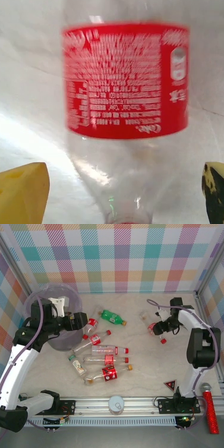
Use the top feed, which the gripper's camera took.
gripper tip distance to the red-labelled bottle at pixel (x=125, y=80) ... 4 cm.
